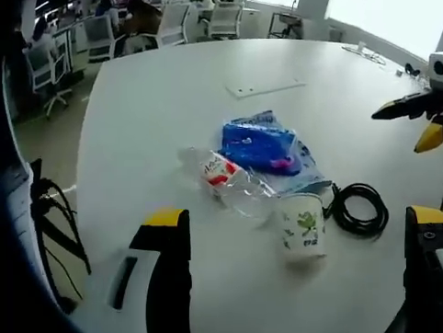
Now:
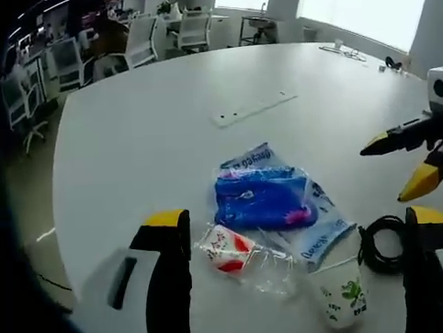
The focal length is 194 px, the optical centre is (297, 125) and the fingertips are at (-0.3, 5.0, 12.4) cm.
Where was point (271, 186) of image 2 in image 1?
[266, 137]
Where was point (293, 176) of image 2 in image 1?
[286, 133]
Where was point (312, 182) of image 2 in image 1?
[301, 143]
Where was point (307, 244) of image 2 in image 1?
[285, 187]
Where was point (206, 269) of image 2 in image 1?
[200, 192]
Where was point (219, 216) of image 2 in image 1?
[220, 152]
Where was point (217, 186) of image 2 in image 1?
[224, 130]
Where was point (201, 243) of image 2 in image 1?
[202, 161]
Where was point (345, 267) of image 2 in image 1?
[305, 198]
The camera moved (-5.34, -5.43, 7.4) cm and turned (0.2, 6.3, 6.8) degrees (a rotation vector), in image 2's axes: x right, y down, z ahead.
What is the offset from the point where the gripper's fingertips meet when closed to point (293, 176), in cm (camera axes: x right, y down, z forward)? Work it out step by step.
Same point in image 1: (286, 133)
Lens distortion: small
With the camera's turn undone = (286, 133) rotated by (-0.2, -6.3, -6.8) degrees = (266, 136)
Disparity in y = 136 − 176 = -40 px
Pixels from centre = 136 − 125 = 11 px
Depth = (focal length × move down − pixels from centre × move ahead) ÷ disparity = (194 × (-5.43) − 11 × 7.4) ÷ (-40) = (-1053.42 − 81.4) ÷ (-40) = -1134.82 ÷ (-40) = 28.4 cm
Right of the camera = (x − centre x) × depth ÷ focal length = (293 − 297) × 28.4 ÷ 194 = -0.6 cm
Down from the camera = (y − centre y) × depth ÷ focal length = (176 − 125) × 28.4 ÷ 194 = 7.5 cm
Offset = (right, down, depth) − fingertips = (-0.6, 7.5, 28.4) − (-0.3, 5.0, 12.4) = (-0.3, 2.5, 16.0) cm
Would the fingertips close on that exact spot? no
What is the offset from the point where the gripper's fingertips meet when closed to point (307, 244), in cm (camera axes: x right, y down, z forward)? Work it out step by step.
Same point in image 1: (285, 187)
Lens distortion: too large to triangulate
Estimated depth ≈ 22.2 cm
Right of the camera ≈ 1.3 cm
Down from the camera ≈ 15.6 cm
Offset = (right, down, depth) − fingertips = (1.3, 15.6, 22.2) − (-0.3, 5.0, 12.4) = (1.6, 10.6, 9.8) cm
Would the fingertips close on that exact spot? no
